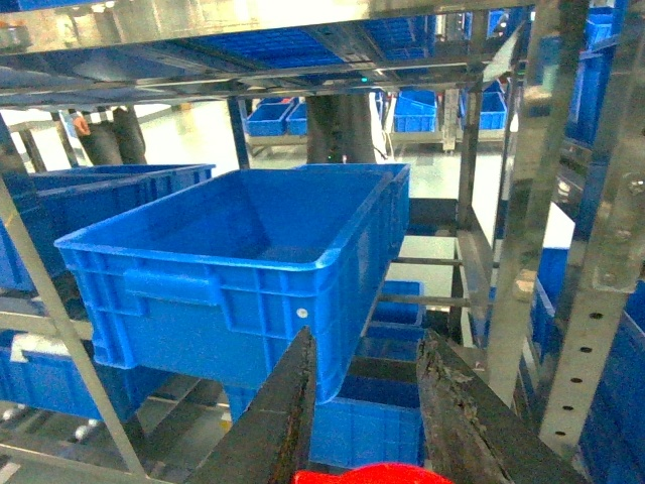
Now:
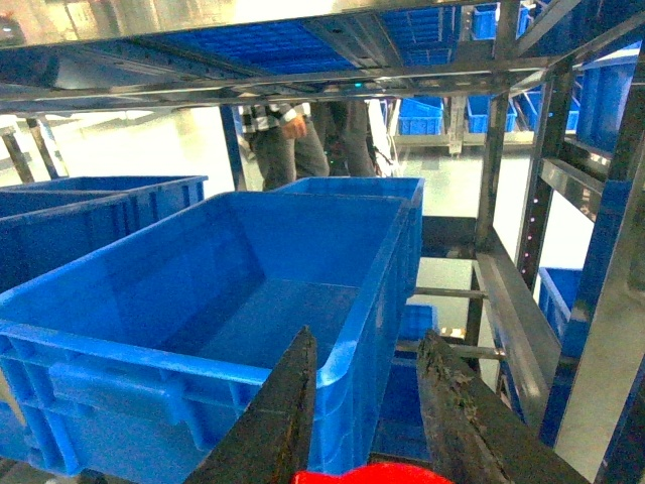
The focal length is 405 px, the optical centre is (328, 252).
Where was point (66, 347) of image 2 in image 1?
[135, 255]
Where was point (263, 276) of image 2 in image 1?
[268, 243]
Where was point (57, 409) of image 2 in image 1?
[124, 311]
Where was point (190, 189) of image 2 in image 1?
[200, 174]
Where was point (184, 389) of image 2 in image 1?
[221, 283]
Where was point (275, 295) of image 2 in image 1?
[279, 257]
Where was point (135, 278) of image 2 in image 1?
[167, 232]
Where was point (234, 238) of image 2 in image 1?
[244, 209]
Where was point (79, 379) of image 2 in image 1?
[145, 278]
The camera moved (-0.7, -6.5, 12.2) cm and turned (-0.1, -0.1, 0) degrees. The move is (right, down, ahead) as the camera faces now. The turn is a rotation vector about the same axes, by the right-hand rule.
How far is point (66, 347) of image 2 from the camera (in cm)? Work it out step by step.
Same point in image 1: (135, 255)
Lens distortion: small
Without the rotation = (135, 255) rotated by (0.1, 0.1, 0) degrees = (136, 254)
Shift in y = 254 - 347 = -93 px
Pixels from centre = 254 - 252 = 2 px
Depth = (focal length * move down - pixels from centre * move ahead) / shift = (405 * (-6.5) - 2 * 12.2) / (-93) = (-2632.5 - 24.4) / (-93) = -2656.9 / (-93) = 28.6 cm
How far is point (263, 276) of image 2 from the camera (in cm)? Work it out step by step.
Same point in image 1: (268, 243)
Lens distortion: small
Without the rotation = (268, 243) rotated by (0.1, 0.1, 0) degrees = (269, 242)
Shift in y = 242 - 276 = -34 px
Pixels from centre = 242 - 252 = -10 px
Depth = (focal length * move down - pixels from centre * move ahead) / shift = (405 * (-6.5) - (-10) * 12.2) / (-34) = (-2632.5 - (-122)) / (-34) = -2510.5 / (-34) = 73.8 cm
